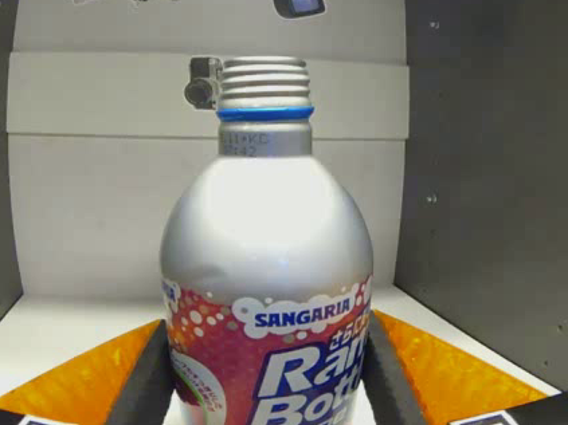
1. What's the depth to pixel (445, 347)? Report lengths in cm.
12 cm
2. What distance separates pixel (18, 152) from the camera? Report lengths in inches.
12 in
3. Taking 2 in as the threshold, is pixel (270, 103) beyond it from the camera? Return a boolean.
true
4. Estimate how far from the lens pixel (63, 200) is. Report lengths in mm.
328 mm
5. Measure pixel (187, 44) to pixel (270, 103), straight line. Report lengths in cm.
26 cm
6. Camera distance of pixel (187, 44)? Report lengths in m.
0.32 m
